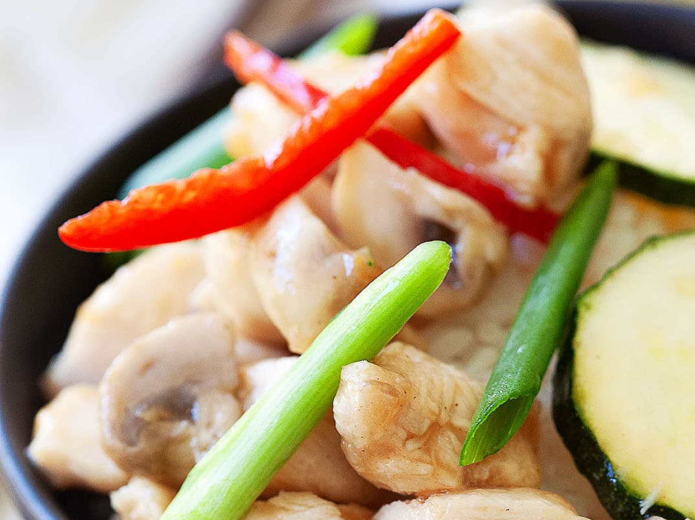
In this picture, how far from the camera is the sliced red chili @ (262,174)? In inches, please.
9.6 in.

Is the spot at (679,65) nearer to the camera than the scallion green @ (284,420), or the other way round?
The scallion green @ (284,420).

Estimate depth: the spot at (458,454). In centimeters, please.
22.8 cm.

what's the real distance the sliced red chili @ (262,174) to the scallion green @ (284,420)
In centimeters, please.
3.8 cm.

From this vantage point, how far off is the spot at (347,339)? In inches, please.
8.8 in.

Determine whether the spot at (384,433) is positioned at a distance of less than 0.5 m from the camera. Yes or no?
Yes.

